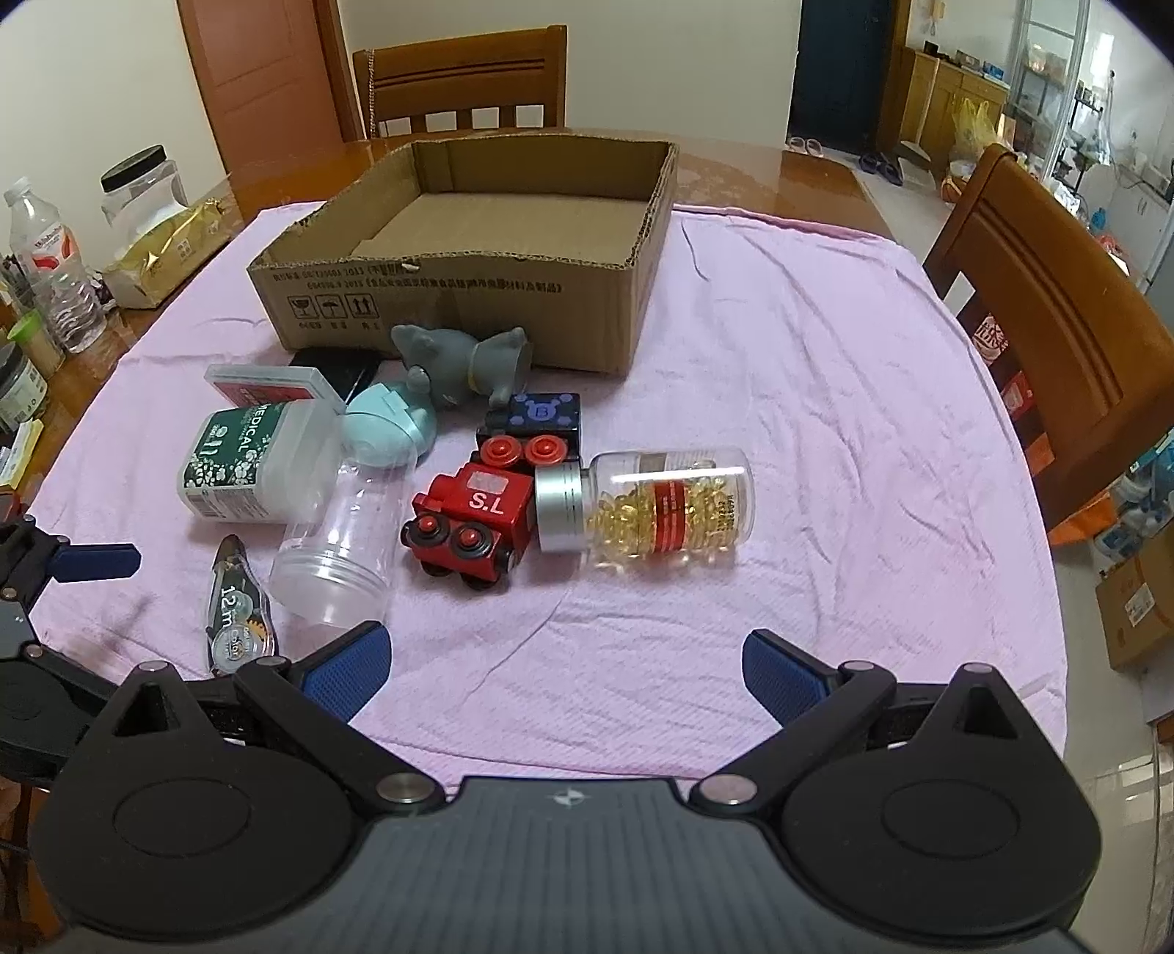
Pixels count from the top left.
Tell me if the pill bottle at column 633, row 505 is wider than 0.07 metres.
No.
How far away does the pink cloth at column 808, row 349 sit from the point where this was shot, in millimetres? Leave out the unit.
326
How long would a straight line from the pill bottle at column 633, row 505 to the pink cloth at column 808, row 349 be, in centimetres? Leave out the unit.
19.6
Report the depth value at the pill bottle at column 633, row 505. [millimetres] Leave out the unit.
222
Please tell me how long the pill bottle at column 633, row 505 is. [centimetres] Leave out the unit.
9.1
